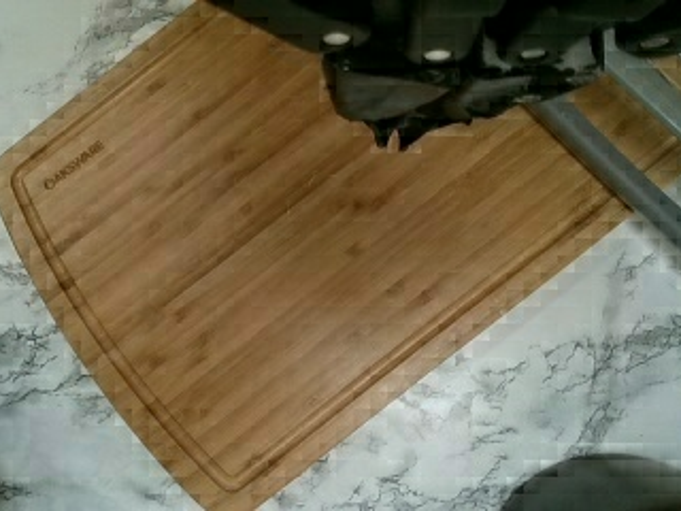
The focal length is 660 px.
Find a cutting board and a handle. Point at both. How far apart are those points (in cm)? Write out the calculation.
Cutting board: pixel (284, 288), depth ≈ 42.4 cm
Handle: pixel (633, 182), depth ≈ 38.8 cm
Gap in the image plane ≈ 21.6 cm
Depth gap = 42.4 - 38.8 = 3.6 cm
Straight-line distance = sqrt(gap in the image plane^2 + depth gap^2) = sqrt(21.6^2 + 3.6^2) = 21.9 cm
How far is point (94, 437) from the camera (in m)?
0.43
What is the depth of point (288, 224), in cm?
43.0
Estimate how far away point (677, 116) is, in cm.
34.8
